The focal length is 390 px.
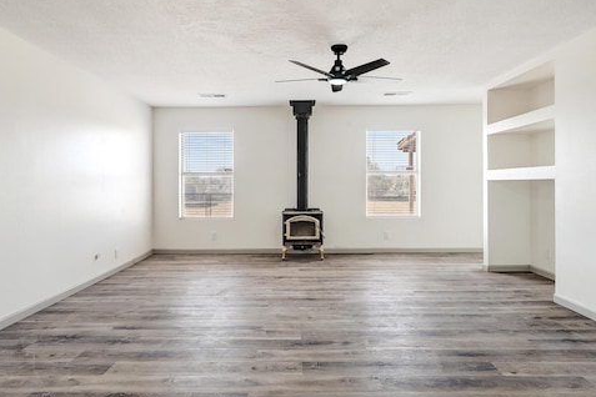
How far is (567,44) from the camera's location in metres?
3.66

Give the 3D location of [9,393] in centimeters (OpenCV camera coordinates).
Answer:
(-162, 110, 222)

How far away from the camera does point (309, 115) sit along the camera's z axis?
6313mm

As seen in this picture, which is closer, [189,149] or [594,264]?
[594,264]

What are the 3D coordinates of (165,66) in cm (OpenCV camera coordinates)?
(-146, -146, 429)

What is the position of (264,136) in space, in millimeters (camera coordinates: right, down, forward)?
(-579, -1062, 6672)

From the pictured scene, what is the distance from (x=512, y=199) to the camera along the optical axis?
524 cm

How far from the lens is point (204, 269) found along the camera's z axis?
18.2ft

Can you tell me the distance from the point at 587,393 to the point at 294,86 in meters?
4.38

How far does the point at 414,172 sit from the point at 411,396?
16.4 feet

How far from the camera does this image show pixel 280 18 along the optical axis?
9.94 feet

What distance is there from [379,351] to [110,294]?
9.93 feet

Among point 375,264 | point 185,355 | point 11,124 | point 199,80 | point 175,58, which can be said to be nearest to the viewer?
point 185,355

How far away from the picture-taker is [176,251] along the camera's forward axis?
6.74 meters

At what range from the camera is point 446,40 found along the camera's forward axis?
355 centimetres

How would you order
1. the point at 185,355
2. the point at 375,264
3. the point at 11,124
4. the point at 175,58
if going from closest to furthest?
the point at 185,355, the point at 11,124, the point at 175,58, the point at 375,264

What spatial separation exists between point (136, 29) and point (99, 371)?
8.58 ft

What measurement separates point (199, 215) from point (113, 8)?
4.34 meters

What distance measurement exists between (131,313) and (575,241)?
4.11 meters

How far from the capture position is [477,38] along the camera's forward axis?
350 cm

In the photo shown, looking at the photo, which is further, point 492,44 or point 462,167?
point 462,167

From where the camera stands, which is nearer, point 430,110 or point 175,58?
point 175,58

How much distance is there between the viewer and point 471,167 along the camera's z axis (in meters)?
6.64
